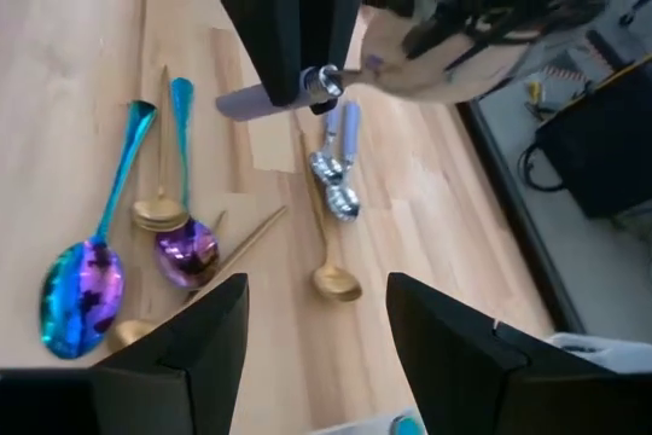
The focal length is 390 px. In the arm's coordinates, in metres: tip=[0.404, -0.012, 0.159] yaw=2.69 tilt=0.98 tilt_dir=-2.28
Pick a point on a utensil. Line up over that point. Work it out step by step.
Utensil: pixel (85, 277)
Where the gripper would land: (206, 388)
Offset right in the image: about -0.081 m
Offset up in the image: about 0.052 m
Image right, in the arm's axes = (cos(yaw), sin(yaw)) = (cos(2.69), sin(2.69)) = (-0.900, 0.436)
Image up, in the arm's axes = (-sin(yaw), cos(yaw)) = (-0.436, -0.900)
Move = offset right * image right + offset up * image up = -0.081 * (-0.900, 0.436) + 0.052 * (-0.436, -0.900) = (0.050, -0.082) m
New position = tip + move = (0.404, -0.012) + (0.050, -0.082) = (0.454, -0.094) m
Distance to move = sqrt(0.050^2 + (-0.082)^2) = 0.096 m
Already lined up (within 0.02 m)? 0.096 >= 0.02, so no
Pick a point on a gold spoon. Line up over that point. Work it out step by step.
Gold spoon: pixel (336, 283)
Where the gripper would land: (206, 388)
Offset right in the image: about 0.087 m
Offset up in the image: about 0.078 m
Image right, in the arm's axes = (cos(yaw), sin(yaw)) = (cos(2.69), sin(2.69)) = (-0.900, 0.436)
Image up, in the arm's axes = (-sin(yaw), cos(yaw)) = (-0.436, -0.900)
Move = offset right * image right + offset up * image up = 0.087 * (-0.900, 0.436) + 0.078 * (-0.436, -0.900) = (-0.112, -0.032) m
New position = tip + move = (0.404, -0.012) + (-0.112, -0.032) = (0.292, -0.044) m
Distance to move = sqrt((-0.112)^2 + (-0.032)^2) = 0.116 m
Already lined up (within 0.02 m)? 0.116 >= 0.02, so no
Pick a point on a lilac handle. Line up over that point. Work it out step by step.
Lilac handle: pixel (353, 108)
Where the gripper would land: (206, 388)
Offset right in the image: about 0.123 m
Offset up in the image: about 0.287 m
Image right, in the arm's axes = (cos(yaw), sin(yaw)) = (cos(2.69), sin(2.69)) = (-0.900, 0.436)
Image up, in the arm's axes = (-sin(yaw), cos(yaw)) = (-0.436, -0.900)
Move = offset right * image right + offset up * image up = 0.123 * (-0.900, 0.436) + 0.287 * (-0.436, -0.900) = (-0.236, -0.205) m
New position = tip + move = (0.404, -0.012) + (-0.236, -0.205) = (0.168, -0.217) m
Distance to move = sqrt((-0.236)^2 + (-0.205)^2) = 0.313 m
Already lined up (within 0.02 m)? 0.313 >= 0.02, so no
